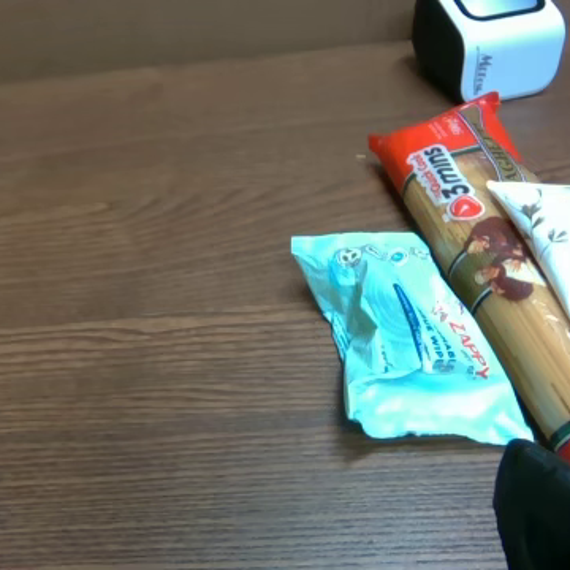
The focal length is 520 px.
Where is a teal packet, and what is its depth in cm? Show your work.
Position in the image: (402, 331)
Endpoints: (342, 364), (472, 319)
Apparent span = √((472 − 342)² + (364 − 319)²) = 138 px
Physical span ≈ 6.7 cm
Depth = focal length × physical span / apparent span = 520 × 6.7 / 138 = 25.2 cm
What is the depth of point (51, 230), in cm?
38.1
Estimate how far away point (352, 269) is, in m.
0.28
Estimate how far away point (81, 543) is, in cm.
22.2
